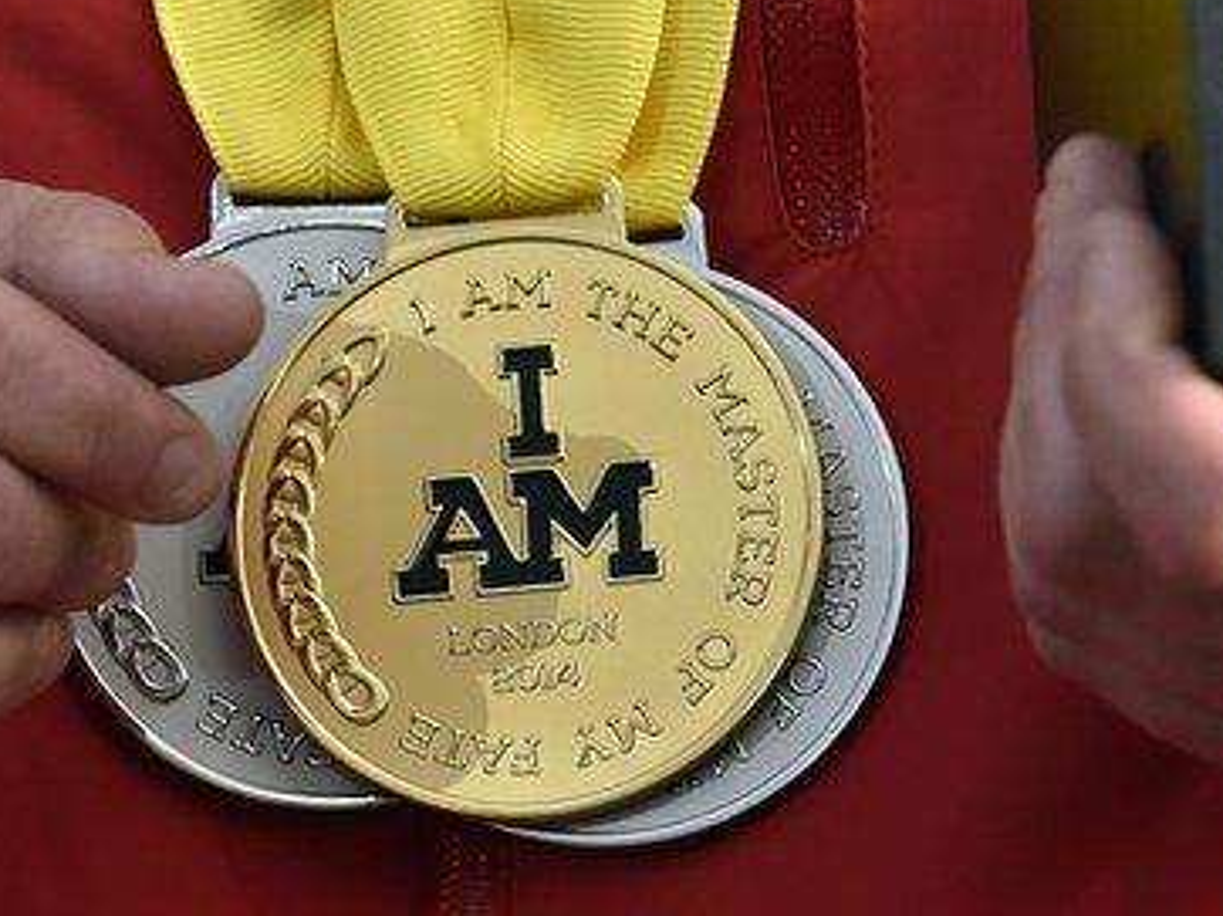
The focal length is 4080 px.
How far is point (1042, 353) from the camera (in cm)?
44.0
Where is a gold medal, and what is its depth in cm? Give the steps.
Location: (525, 522)
Edges: (444, 806), (613, 211)
Apparent span = √((613 - 444)² + (806 - 211)²) = 619 px
Actual span ≈ 8.3 cm
Distance from the camera = focal length × actual span / apparent span = 4080 × 8.3 / 619 = 54.7 cm
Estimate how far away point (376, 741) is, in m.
0.543
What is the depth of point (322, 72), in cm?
57.4
